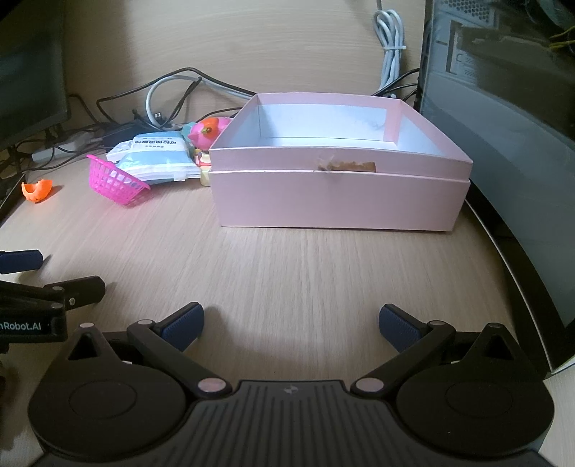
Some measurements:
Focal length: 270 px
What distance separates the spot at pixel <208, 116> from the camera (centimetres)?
41.6 centimetres
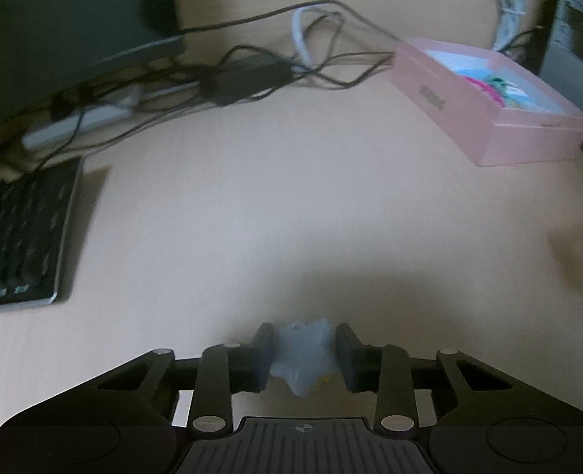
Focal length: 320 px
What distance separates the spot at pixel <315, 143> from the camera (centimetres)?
28.2 centimetres
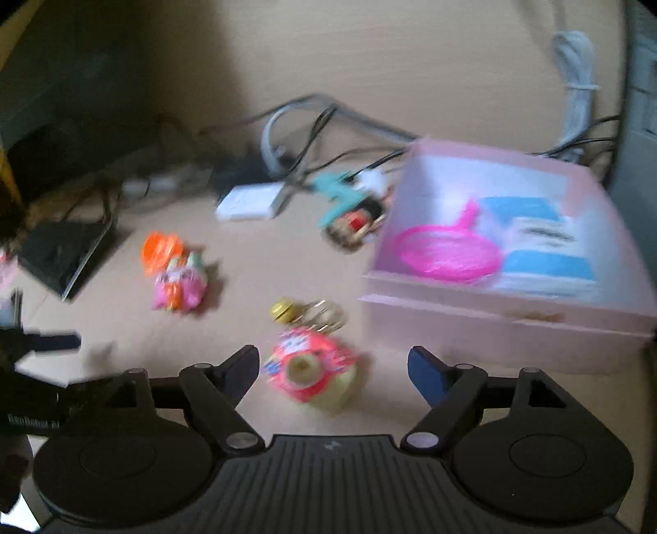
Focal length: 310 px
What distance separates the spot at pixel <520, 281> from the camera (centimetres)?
17.9 centimetres
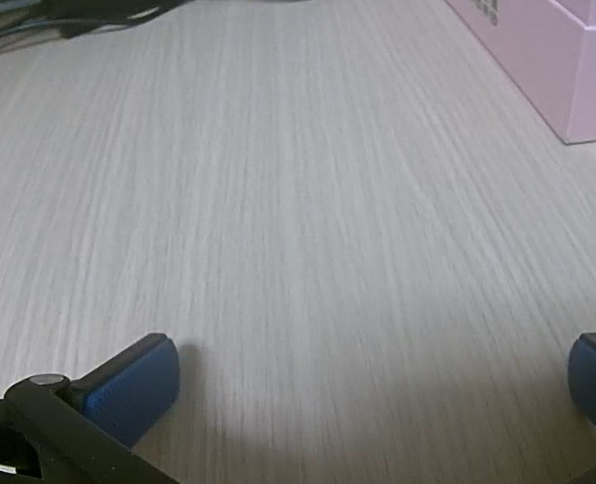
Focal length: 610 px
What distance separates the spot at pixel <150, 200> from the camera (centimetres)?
21.2 centimetres
